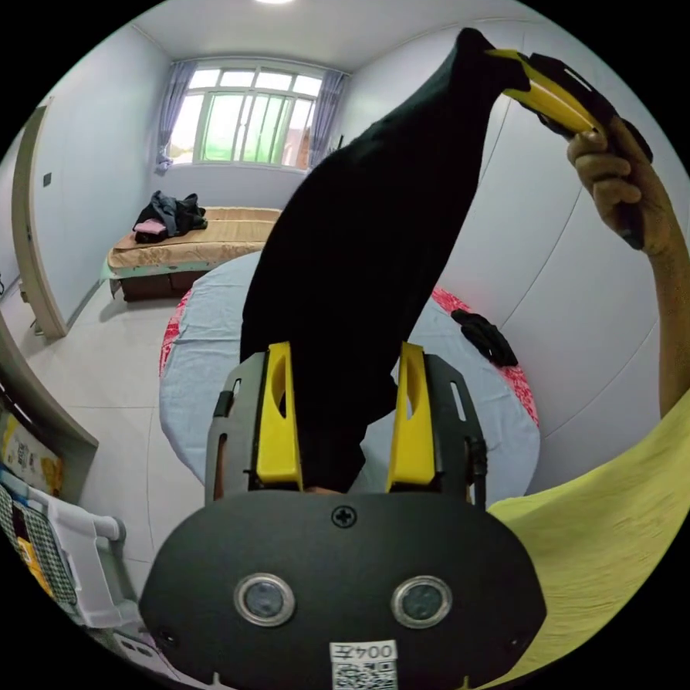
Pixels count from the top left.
[INFO] lens-to-point 258,235 distance: 82.0 inches
[INFO] distance from camera to point 380,505: 1.9 inches
[INFO] point 167,282 depth from viewpoint: 68.6 inches
[INFO] point 155,266 z-depth: 58.6 inches
